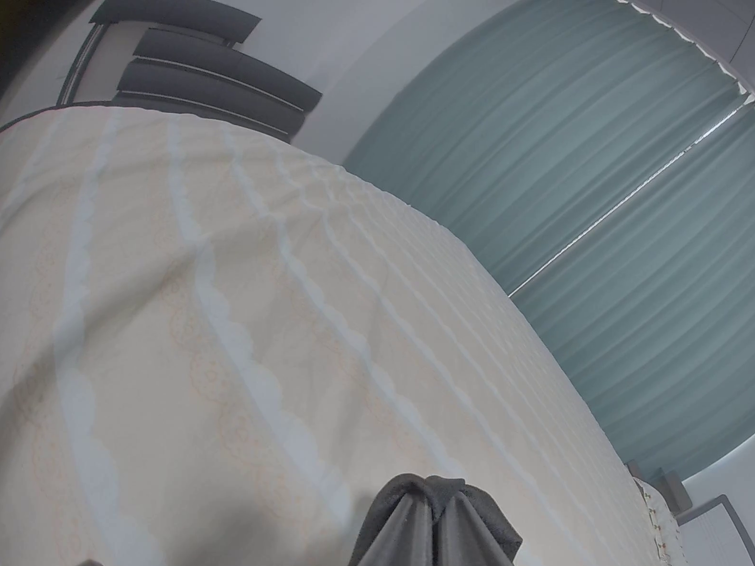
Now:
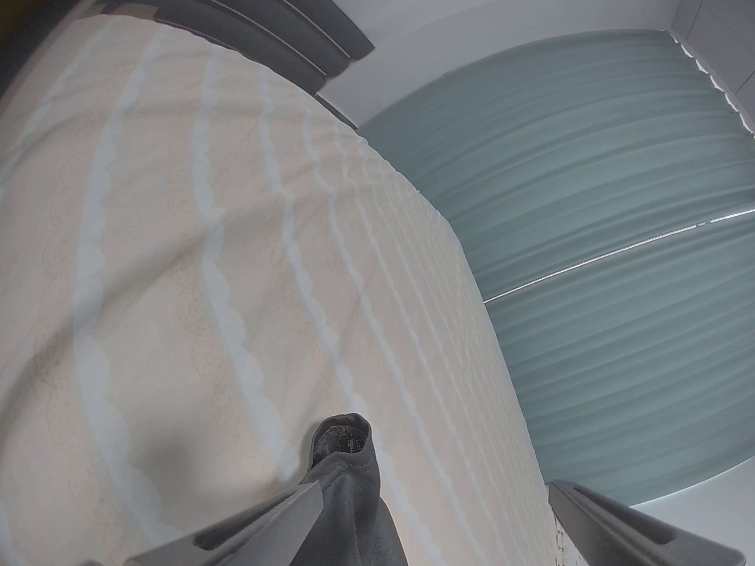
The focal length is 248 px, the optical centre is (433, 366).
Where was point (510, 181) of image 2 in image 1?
[493, 173]
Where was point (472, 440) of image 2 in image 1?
[542, 430]
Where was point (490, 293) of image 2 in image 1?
[512, 286]
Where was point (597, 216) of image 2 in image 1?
[588, 176]
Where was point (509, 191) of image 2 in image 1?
[496, 182]
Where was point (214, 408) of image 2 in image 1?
[223, 432]
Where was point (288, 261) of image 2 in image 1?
[291, 273]
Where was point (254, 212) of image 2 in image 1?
[245, 235]
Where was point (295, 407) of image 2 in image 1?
[329, 419]
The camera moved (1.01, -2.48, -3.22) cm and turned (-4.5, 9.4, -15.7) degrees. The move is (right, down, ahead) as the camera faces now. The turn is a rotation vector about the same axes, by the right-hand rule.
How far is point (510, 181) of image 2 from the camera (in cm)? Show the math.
In image 1: (493, 173)
Lens distortion: too large to triangulate
Depth ≈ 121.5 cm
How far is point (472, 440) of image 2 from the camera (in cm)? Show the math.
In image 1: (542, 430)
Lens distortion: too large to triangulate
Depth ≈ 40.4 cm
